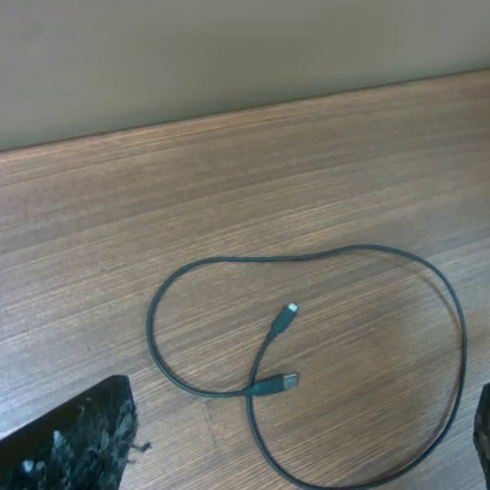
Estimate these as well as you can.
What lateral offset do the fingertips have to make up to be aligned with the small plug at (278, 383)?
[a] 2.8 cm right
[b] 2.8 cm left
b
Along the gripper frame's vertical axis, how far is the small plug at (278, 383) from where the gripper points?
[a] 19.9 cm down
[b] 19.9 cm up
a
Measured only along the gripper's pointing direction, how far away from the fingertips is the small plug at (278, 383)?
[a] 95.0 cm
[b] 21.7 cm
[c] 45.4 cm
b
